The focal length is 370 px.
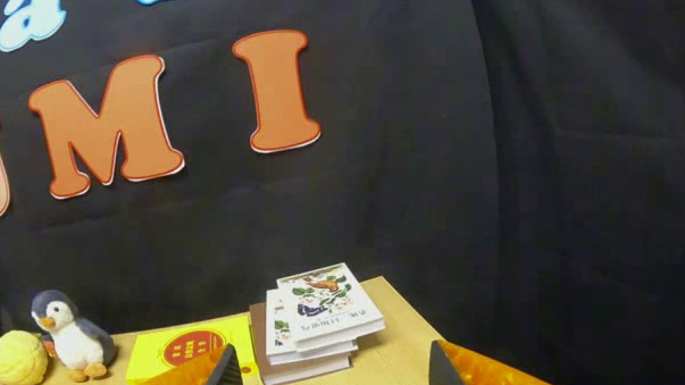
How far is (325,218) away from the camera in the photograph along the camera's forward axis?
89.1 cm

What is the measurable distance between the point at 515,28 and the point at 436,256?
729mm

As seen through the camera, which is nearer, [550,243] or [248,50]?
[248,50]

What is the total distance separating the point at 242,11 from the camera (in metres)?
0.740

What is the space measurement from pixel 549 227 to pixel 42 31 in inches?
55.93

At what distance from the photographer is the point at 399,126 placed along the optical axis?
2.946ft

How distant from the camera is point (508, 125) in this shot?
2.996 feet

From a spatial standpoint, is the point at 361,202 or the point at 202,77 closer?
the point at 202,77

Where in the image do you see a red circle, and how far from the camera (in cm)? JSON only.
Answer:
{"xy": [183, 346], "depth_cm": 60.9}

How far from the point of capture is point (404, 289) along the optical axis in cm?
98.6

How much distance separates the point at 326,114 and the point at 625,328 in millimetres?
968

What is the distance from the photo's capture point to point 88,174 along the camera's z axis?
0.723 metres

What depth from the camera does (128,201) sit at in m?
0.758

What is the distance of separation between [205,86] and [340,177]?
15.57 inches

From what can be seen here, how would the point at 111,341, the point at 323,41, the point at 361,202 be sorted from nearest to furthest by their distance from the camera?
1. the point at 111,341
2. the point at 323,41
3. the point at 361,202

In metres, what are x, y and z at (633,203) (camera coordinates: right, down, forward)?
(0.643, 0.025, 0.640)

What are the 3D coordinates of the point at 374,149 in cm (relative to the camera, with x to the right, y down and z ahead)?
(7.7, -11.9, 89.1)

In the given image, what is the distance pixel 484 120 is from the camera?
3.075 ft
